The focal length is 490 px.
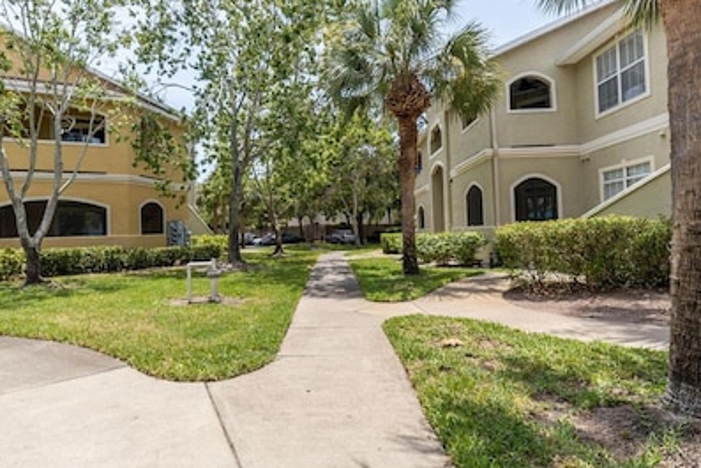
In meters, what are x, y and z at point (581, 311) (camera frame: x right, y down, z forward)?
(3.80, 1.27, 8.47)

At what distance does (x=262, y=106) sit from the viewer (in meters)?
16.5

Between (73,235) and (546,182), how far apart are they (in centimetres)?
1783

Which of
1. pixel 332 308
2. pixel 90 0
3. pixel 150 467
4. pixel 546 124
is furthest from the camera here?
pixel 546 124

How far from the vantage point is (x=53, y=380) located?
4.88m

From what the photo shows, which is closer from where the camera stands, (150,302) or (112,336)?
(112,336)

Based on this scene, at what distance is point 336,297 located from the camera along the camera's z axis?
1055 centimetres

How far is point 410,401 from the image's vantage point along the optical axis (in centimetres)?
444

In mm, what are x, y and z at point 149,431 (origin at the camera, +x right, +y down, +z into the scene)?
(-1591, 1544, 3779)

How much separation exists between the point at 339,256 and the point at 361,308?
1612 centimetres

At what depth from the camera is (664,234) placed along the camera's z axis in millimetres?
9430

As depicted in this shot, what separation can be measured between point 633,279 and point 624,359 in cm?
525

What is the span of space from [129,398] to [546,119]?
16222 mm

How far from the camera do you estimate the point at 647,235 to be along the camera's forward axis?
9563 millimetres

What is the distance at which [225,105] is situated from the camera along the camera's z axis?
648 inches

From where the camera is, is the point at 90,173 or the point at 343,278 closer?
the point at 343,278

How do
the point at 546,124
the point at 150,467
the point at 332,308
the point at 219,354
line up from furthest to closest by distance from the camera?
the point at 546,124, the point at 332,308, the point at 219,354, the point at 150,467

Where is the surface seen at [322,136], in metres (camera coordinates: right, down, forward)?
(-1.11, -3.63, 17.87)

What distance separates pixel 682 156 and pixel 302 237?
51.3 m

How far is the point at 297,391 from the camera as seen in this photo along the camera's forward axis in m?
4.68

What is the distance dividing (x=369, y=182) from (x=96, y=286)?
96.1ft

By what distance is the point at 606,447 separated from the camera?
11.6 feet

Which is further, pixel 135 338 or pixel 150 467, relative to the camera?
pixel 135 338
